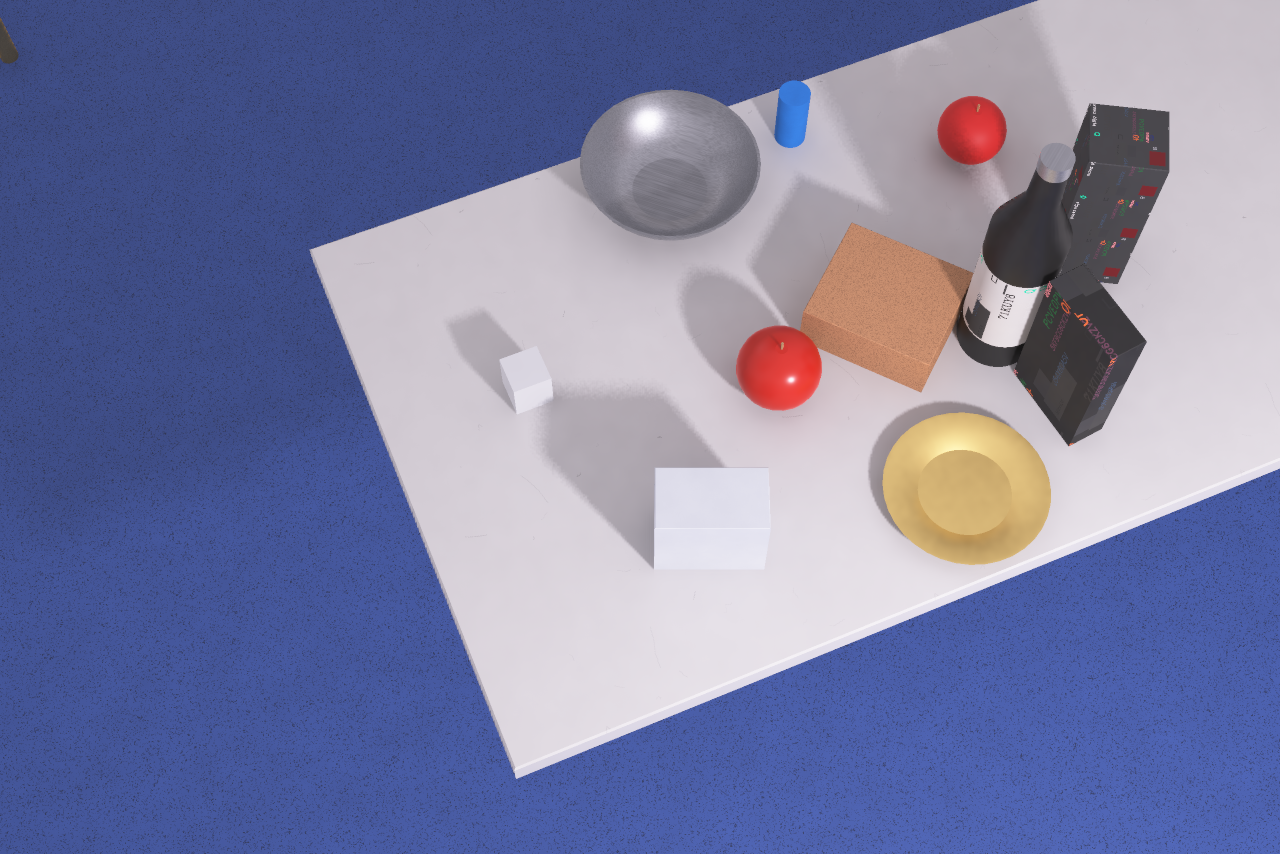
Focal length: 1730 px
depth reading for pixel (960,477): 5.5 feet
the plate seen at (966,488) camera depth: 5.5 feet
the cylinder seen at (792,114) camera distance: 5.9 feet
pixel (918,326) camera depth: 5.5 feet
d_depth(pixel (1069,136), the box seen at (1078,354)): 0.9 feet
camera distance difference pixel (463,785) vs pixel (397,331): 1.5 feet
